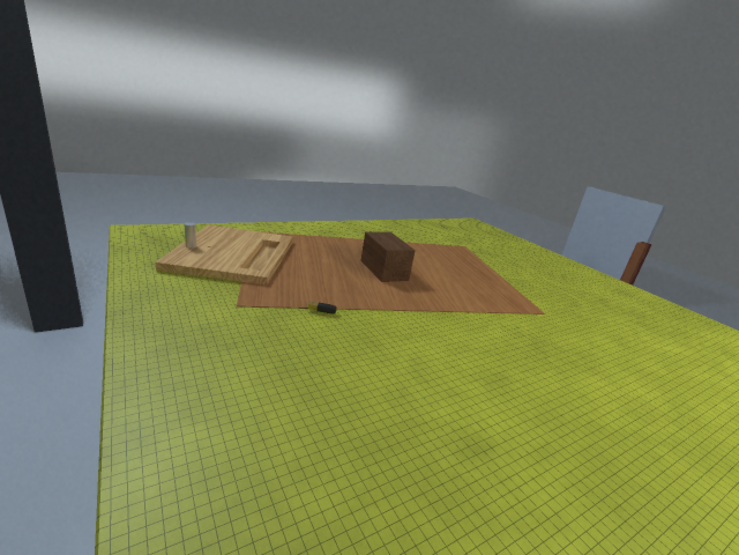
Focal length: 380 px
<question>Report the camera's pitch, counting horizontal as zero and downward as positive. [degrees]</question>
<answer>24°</answer>
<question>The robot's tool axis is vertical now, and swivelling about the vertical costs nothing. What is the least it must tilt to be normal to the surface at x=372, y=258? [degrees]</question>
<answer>90°</answer>
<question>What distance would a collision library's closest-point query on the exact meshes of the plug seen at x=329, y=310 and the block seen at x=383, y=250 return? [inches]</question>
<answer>5 inches</answer>
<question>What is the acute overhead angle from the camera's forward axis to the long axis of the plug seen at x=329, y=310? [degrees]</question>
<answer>88°</answer>
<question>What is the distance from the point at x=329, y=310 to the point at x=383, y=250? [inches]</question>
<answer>6 inches</answer>
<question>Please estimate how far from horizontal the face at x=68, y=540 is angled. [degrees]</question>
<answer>0°</answer>
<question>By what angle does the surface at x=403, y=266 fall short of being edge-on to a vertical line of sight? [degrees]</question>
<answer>0°</answer>
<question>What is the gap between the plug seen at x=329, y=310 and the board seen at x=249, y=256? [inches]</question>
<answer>3 inches</answer>
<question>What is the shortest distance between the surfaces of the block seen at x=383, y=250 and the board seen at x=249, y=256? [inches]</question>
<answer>5 inches</answer>
